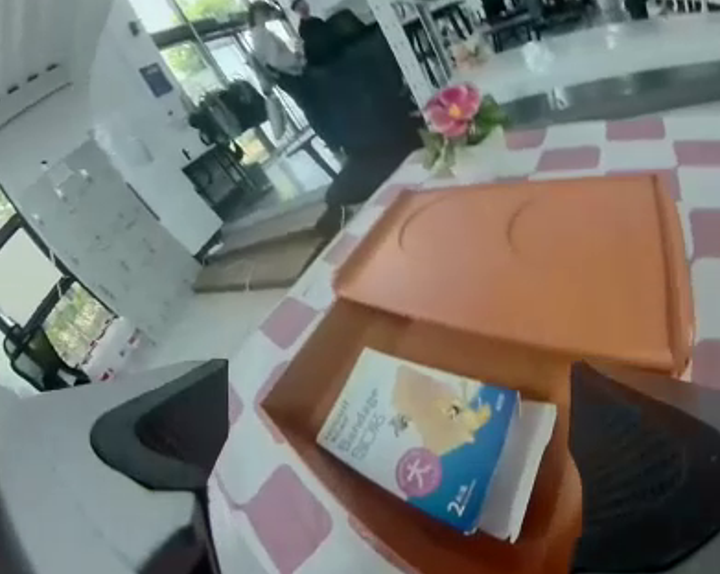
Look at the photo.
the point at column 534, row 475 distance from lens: 5 in.
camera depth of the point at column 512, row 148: 14 in.
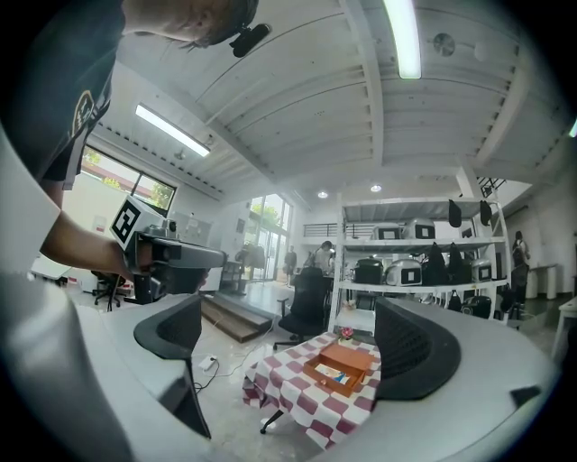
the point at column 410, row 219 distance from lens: 58 in.
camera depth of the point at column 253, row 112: 54 in.
